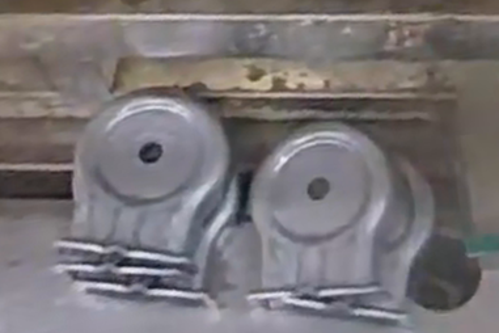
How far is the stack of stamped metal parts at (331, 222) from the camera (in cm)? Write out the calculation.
Edge pixels: (341, 124), (341, 317)
Actual size ≈ 13.0 cm
Size in pixels = 317 - 124 = 193 px
Focal length ≈ 1010 px
Depth = focal length × actual size / size in pixels = 1010 × 13.0 / 193 = 68.0 cm
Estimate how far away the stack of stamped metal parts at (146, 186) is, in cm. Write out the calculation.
Edge pixels: (146, 93), (146, 299)
Actual size ≈ 14.1 cm
Size in pixels = 299 - 93 = 206 px
Depth = focal length × actual size / size in pixels = 1010 × 14.1 / 206 = 69.1 cm
